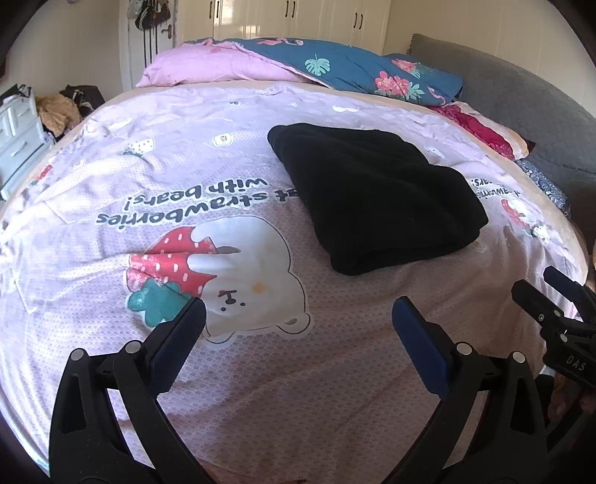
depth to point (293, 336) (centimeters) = 13.8
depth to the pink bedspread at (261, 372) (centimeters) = 12.0
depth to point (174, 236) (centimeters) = 20.3
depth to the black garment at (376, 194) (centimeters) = 18.5
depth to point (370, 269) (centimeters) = 18.6
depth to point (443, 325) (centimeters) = 14.1
